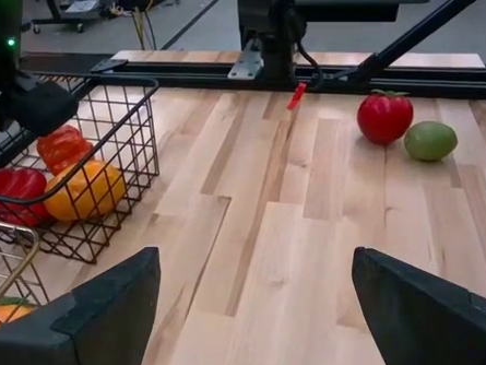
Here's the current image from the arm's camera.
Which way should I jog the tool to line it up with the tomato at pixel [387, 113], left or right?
Right
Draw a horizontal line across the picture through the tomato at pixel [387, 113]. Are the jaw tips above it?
No
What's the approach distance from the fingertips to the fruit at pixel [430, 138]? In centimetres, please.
33.2 cm
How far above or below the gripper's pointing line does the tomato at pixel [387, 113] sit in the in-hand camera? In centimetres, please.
Up by 0.6 cm
